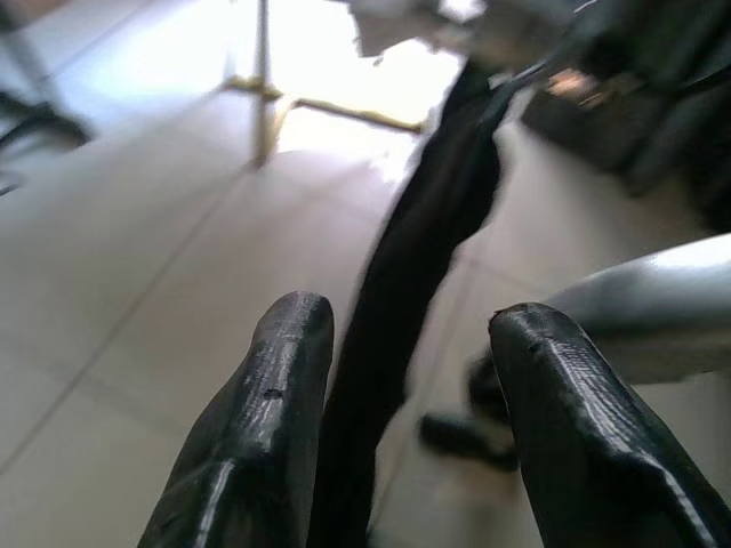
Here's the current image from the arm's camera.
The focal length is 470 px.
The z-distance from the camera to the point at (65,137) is 1044 millimeters.
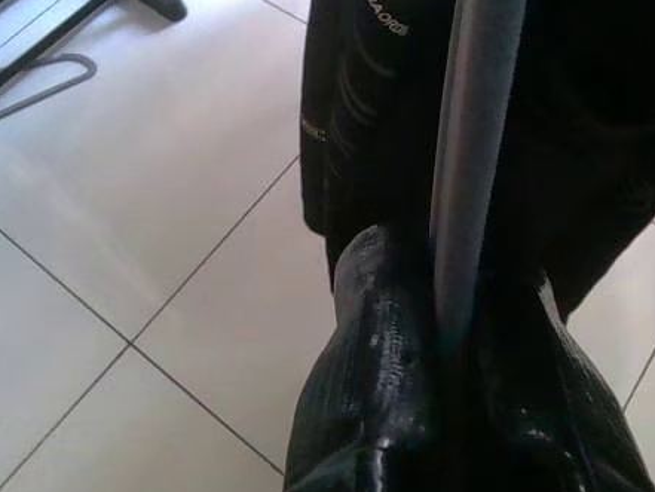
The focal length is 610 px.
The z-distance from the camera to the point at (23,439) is 816 millimeters.
